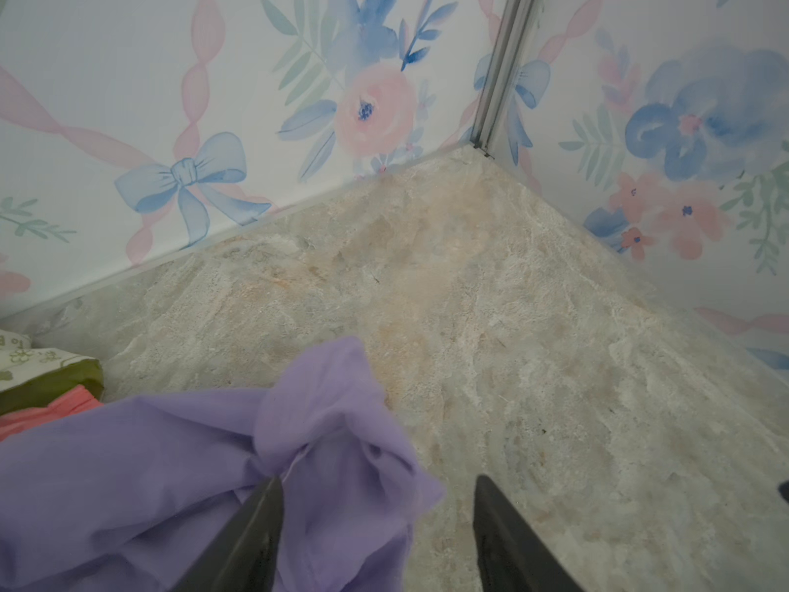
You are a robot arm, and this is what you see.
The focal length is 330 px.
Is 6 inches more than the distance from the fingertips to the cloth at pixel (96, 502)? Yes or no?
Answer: no
